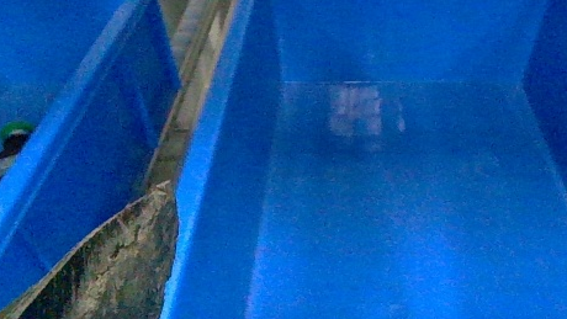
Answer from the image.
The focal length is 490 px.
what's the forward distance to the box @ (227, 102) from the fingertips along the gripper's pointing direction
25.9 centimeters
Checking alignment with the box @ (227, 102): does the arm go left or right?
left
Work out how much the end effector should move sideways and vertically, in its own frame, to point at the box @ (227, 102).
9.2 centimeters left, 13.2 centimeters down
